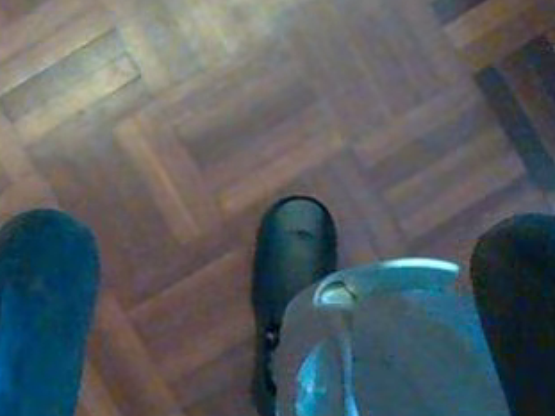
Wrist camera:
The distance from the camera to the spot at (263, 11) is 25 inches.
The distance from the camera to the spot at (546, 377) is 3 inches.
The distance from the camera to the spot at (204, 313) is 26 inches.
